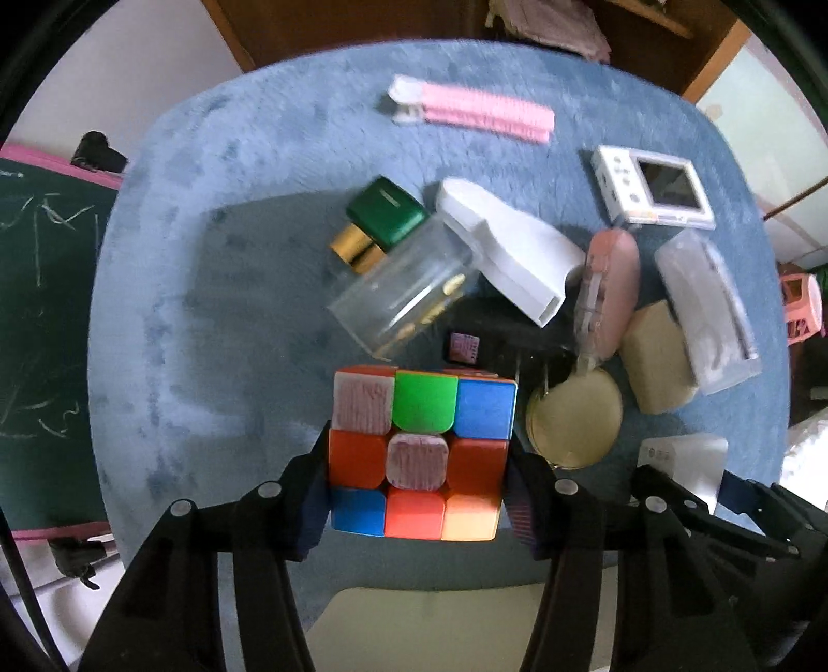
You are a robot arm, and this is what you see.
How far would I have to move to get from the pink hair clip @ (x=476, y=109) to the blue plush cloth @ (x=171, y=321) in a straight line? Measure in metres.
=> About 0.234 m
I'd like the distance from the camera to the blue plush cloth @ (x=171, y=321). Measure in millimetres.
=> About 165 mm
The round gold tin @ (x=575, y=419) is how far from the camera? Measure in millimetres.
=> About 135 mm
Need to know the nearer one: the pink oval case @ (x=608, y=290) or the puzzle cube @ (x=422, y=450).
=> The puzzle cube
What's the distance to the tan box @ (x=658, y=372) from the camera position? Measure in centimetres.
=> About 12.8 cm
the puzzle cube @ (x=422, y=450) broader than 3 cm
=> No
